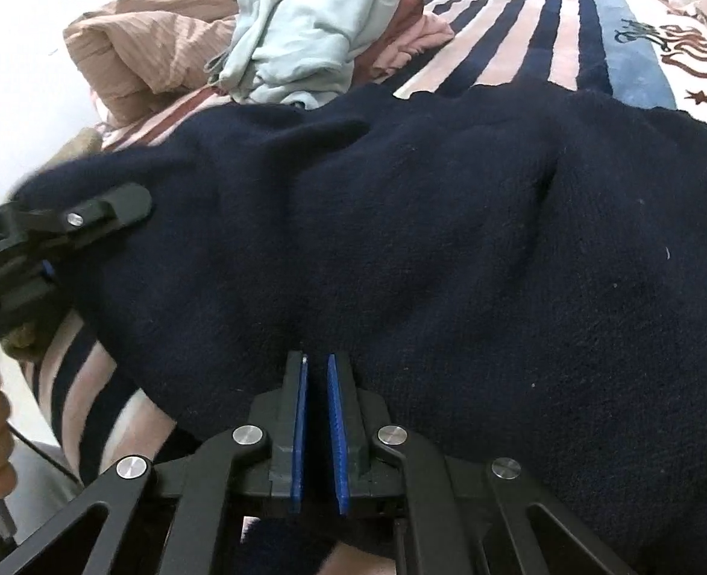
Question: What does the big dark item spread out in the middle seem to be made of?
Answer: Soft knitted fabric

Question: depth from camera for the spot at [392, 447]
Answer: 73 millimeters

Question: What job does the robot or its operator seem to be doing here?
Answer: Handling or folding laundry

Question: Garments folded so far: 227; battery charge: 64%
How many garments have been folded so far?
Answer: So far, 227 garments have been folded.

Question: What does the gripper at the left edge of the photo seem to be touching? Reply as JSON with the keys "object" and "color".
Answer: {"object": "knitted garment", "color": "dark navy"}

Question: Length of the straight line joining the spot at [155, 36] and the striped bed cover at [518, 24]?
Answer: 603 millimeters

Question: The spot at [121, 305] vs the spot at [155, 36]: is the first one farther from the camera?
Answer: no

